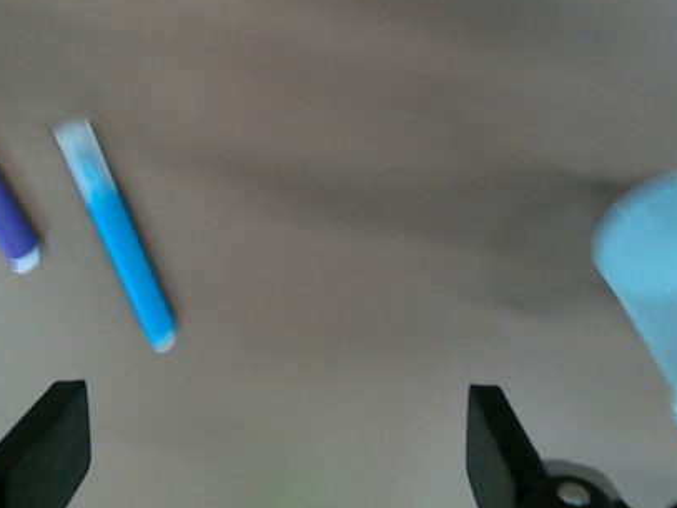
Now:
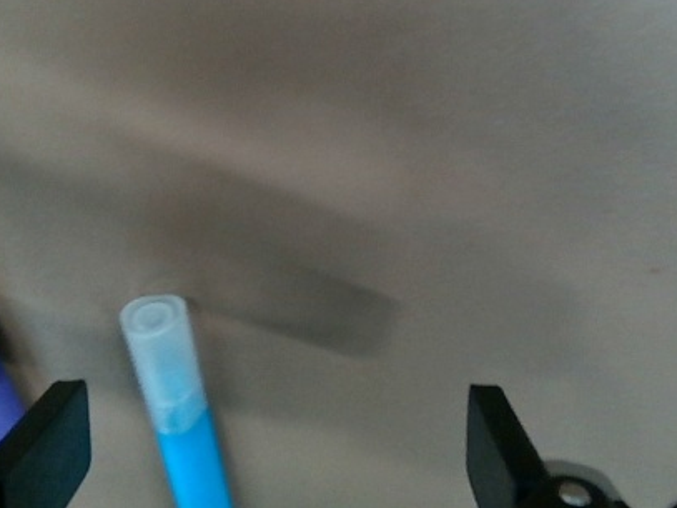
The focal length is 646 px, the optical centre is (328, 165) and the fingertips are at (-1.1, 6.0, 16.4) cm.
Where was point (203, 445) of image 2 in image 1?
[122, 221]
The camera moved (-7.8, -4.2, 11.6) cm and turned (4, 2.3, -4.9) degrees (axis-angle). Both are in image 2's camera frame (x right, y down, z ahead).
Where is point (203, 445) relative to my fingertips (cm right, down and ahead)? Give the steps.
Same point in image 1: (122, 221)
Lens distortion: small
With the camera's turn undone = (122, 221) rotated by (-4, -2.3, 4.9) degrees = (85, 248)
Disparity in y = 248 - 445 = -197 px
Pixels from centre = 248 - 165 = 83 px
Depth = (focal length * move down - pixels from centre * move ahead) / disparity = (646 * (-4.2) - 83 * 11.6) / (-197) = (-2713.2 - 962.8) / (-197) = -3676 / (-197) = 18.7 cm
Right of the camera = (x - centre x) * depth / focal length = (203 - 328) * 18.7 / 646 = -3.6 cm
Down from the camera = (y - centre y) * depth / focal length = (445 - 165) * 18.7 / 646 = 8.1 cm
Offset = (right, down, depth) - fingertips = (-3.6, 8.1, 18.7) - (-1.1, 6.0, 16.4) = (-2.5, 2.1, 2.3) cm
Between the fingers? no
